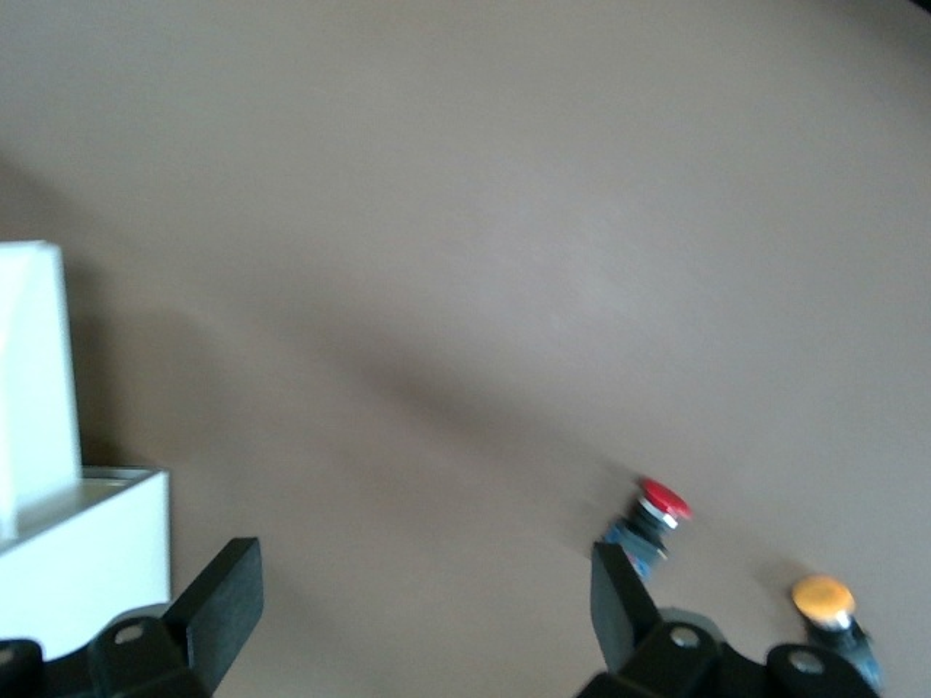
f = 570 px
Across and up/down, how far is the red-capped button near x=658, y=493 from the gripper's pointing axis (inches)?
6 to the right and 3 down

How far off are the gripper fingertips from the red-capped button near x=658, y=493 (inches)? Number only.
12

